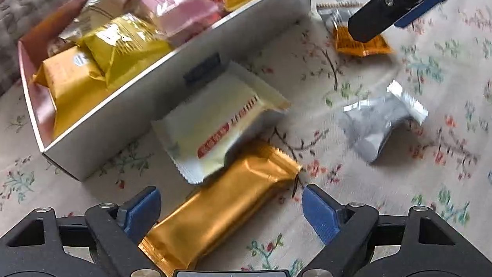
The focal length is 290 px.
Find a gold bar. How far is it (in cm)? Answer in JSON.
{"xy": [255, 183], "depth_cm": 17.0}
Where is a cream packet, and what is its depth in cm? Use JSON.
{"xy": [220, 119], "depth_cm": 19.4}
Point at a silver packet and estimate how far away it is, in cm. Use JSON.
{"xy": [376, 123], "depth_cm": 16.9}
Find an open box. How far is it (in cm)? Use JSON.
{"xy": [138, 116], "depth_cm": 19.8}
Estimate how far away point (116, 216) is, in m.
0.095
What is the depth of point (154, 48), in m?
0.200
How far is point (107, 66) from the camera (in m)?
0.200
